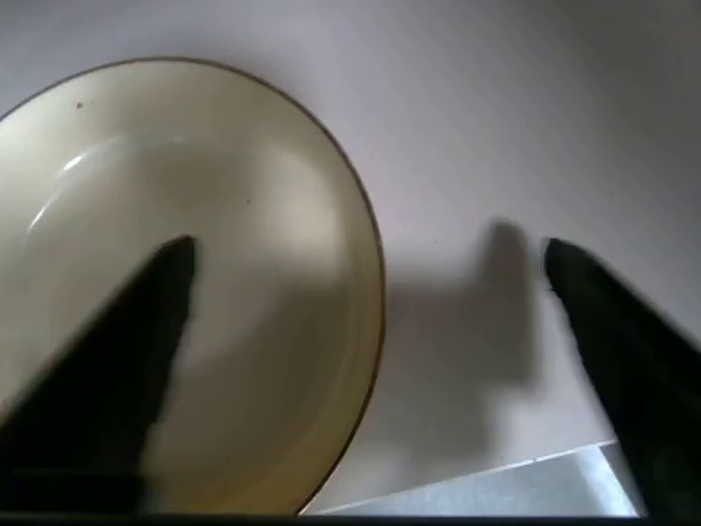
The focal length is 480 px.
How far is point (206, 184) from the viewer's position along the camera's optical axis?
0.17 m

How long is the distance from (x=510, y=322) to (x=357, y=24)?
0.13 meters

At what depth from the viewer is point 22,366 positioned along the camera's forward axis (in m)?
0.16

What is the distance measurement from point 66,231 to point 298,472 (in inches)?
4.75

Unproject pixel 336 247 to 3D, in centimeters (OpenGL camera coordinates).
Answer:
(-0.5, 0.5, -15.9)

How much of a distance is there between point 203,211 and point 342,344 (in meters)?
0.07

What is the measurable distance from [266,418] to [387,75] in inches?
5.12

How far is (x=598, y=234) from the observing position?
0.505ft

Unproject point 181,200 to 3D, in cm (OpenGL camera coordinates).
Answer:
(-6.1, 2.2, -17.0)

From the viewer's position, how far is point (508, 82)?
0.562 ft

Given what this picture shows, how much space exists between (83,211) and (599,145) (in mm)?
183

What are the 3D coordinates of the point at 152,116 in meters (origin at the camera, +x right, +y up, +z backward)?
(-0.071, 0.053, -0.170)

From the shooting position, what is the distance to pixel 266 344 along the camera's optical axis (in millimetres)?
159

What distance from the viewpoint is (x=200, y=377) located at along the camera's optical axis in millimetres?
160

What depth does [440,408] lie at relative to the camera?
5.87 inches

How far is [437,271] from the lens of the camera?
16.0cm

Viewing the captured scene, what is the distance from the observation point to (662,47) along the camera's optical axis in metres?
0.16

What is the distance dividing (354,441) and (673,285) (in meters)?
0.11
